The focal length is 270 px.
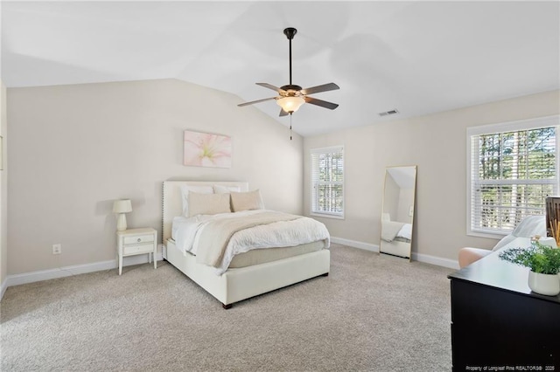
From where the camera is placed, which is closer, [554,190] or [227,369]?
[227,369]

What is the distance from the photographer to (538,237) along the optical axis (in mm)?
1697

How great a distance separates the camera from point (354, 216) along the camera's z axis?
17.6 ft

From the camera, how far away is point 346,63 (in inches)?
138

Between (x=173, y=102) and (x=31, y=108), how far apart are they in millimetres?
1783

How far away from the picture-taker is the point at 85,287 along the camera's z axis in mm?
3266

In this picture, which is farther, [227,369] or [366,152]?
[366,152]

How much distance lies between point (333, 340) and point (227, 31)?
3252 millimetres

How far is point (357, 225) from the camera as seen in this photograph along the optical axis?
5332 millimetres

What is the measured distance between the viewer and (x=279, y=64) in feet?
12.4

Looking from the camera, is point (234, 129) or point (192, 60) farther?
point (234, 129)

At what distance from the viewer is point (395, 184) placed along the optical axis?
4746 millimetres

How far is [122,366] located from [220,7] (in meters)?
3.04

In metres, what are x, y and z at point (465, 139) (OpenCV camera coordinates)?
(2.65, -0.67, 3.91)

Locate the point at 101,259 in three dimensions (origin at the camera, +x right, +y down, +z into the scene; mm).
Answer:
(-2529, 1050, 3898)

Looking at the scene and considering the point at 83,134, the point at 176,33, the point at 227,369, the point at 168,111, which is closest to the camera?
the point at 227,369

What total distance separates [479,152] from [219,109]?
13.8 feet

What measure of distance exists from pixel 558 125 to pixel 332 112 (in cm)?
295

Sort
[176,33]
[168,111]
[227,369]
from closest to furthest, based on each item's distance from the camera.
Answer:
1. [227,369]
2. [176,33]
3. [168,111]

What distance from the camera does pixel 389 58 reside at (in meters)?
3.25

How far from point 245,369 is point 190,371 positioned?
37 centimetres

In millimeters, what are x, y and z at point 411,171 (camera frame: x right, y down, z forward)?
(2170, -238, 4523)

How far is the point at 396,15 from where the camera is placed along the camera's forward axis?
102 inches
